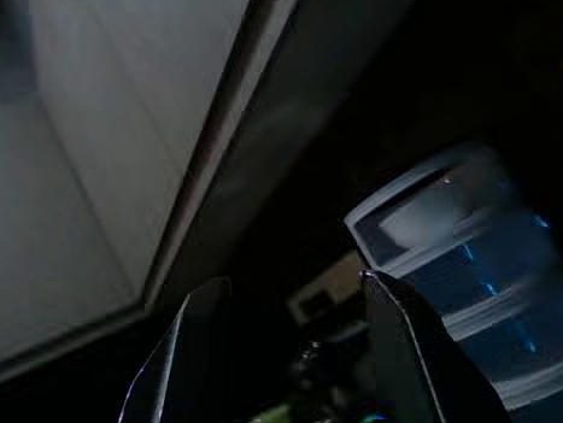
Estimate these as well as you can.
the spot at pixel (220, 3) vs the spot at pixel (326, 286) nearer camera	The spot at pixel (220, 3)
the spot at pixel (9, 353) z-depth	98.7 centimetres
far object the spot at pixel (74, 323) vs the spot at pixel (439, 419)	The spot at pixel (74, 323)
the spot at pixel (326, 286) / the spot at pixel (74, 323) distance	58.2 centimetres
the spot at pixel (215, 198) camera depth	73.7 centimetres
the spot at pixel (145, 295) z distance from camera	111.0 centimetres
